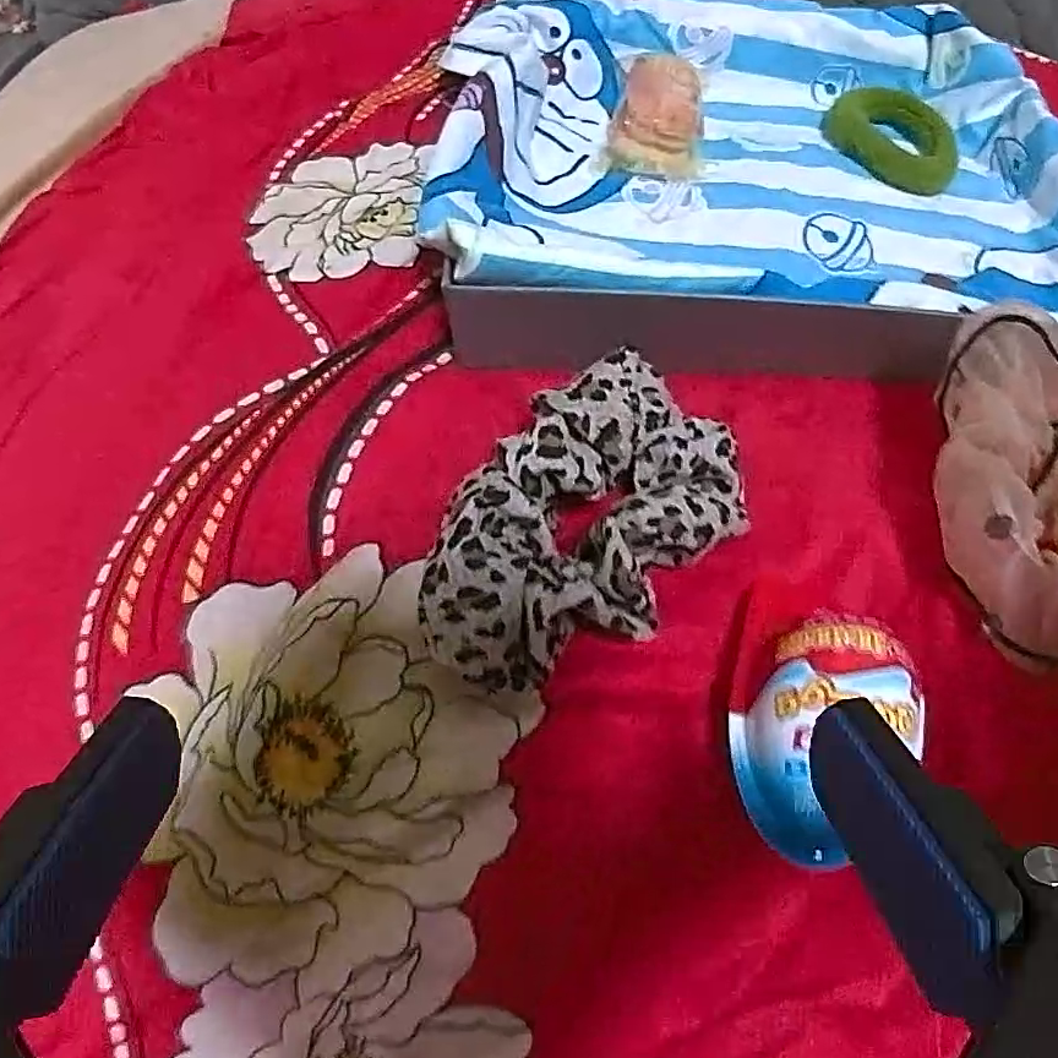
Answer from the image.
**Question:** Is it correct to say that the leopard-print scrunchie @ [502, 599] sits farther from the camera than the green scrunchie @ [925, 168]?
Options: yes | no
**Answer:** no

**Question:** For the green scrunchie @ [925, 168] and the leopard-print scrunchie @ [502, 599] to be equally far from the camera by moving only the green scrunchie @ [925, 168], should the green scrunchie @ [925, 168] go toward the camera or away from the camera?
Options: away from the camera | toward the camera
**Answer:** toward the camera

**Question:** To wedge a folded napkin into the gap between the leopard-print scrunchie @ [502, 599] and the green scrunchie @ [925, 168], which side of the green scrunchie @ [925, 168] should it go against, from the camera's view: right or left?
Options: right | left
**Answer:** left

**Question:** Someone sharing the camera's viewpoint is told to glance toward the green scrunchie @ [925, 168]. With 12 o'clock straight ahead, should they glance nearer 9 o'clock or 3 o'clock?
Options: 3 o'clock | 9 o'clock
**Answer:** 3 o'clock

